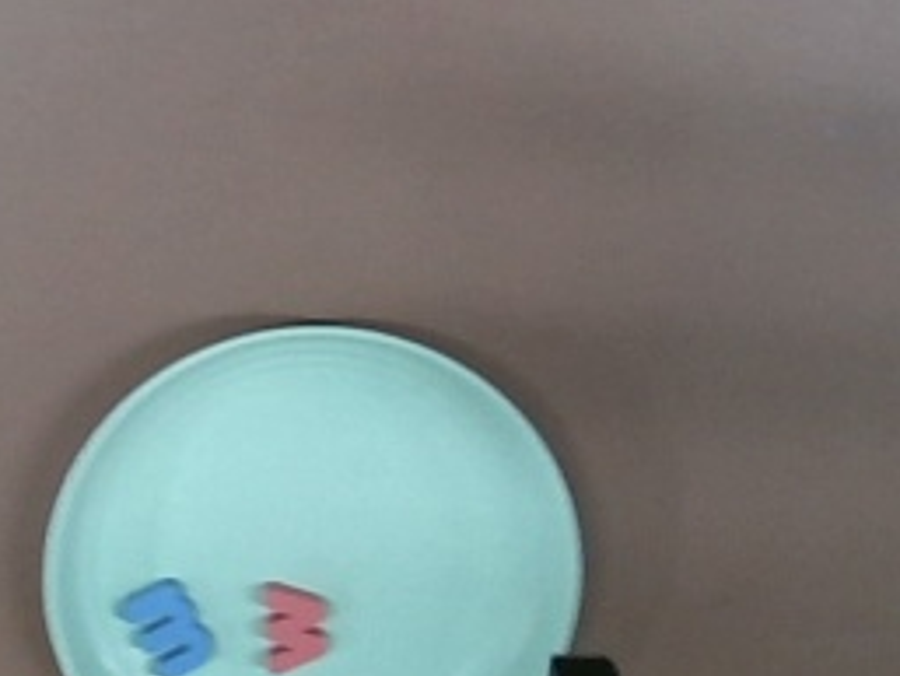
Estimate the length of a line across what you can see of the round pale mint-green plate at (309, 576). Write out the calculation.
True size ≈ 20.0 cm
Edge pixels: (47, 574), (579, 574)
Apparent size = 579 - 47 = 532 px
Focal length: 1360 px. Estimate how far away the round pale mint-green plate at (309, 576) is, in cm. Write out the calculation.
Distance from the camera = focal length × true size / apparent size = 1360 × 20.0 / 532 = 51.1 cm
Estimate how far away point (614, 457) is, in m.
0.533
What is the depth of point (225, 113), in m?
0.500
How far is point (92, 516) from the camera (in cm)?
51.1
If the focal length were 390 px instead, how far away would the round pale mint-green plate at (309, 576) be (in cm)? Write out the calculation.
Distance from the camera = focal length × true size / apparent size = 390 × 20.0 / 532 = 14.7 cm
